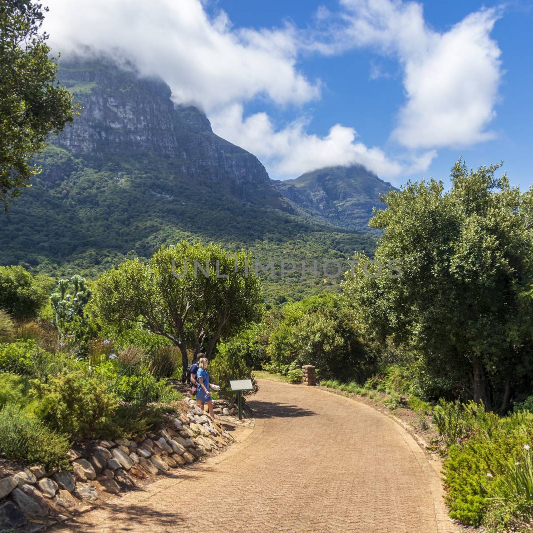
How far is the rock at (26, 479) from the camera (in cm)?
507.8
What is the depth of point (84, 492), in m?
5.695
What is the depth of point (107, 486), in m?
6.141
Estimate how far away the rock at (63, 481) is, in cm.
559.4
